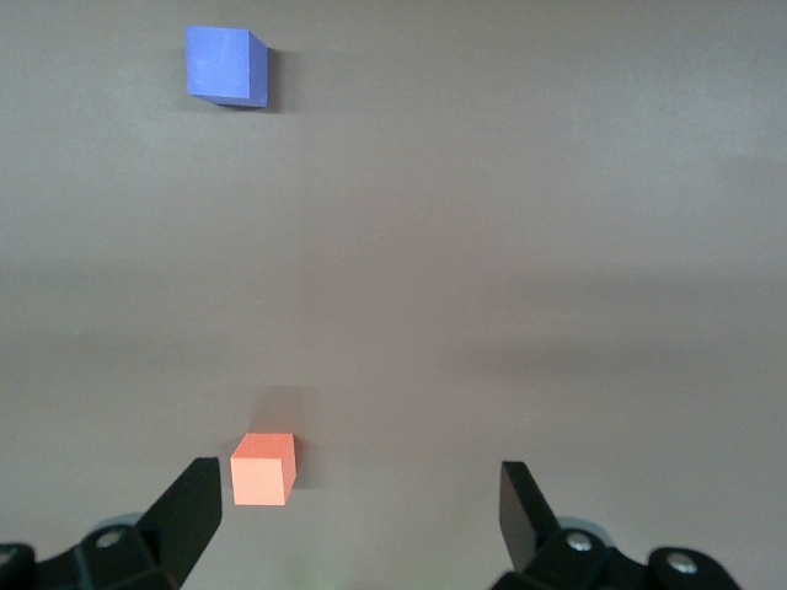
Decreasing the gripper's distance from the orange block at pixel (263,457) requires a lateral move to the left.
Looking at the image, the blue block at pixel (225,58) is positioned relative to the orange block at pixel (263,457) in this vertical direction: up.
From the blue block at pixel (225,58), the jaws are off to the right as seen in the photo.
